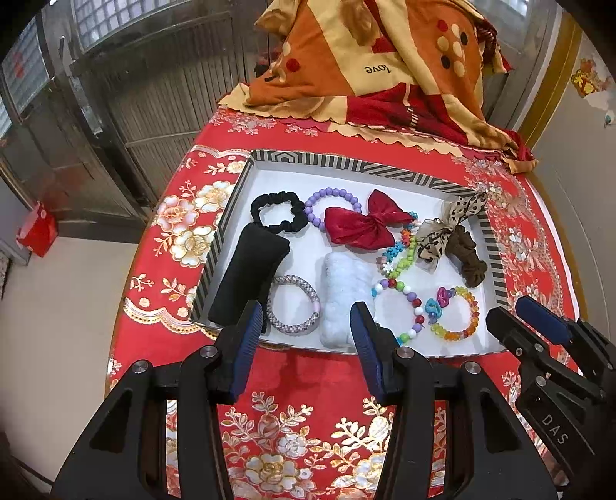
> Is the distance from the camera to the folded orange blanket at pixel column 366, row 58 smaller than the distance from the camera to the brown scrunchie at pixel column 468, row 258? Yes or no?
No
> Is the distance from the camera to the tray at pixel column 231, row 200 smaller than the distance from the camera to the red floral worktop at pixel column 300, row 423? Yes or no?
No
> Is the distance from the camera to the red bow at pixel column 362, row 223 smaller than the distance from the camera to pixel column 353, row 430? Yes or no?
No
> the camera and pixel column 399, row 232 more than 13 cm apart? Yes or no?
Yes
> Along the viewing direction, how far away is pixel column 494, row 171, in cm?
Approx. 36.7 cm
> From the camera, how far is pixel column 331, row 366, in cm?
Approx. 20.4 cm
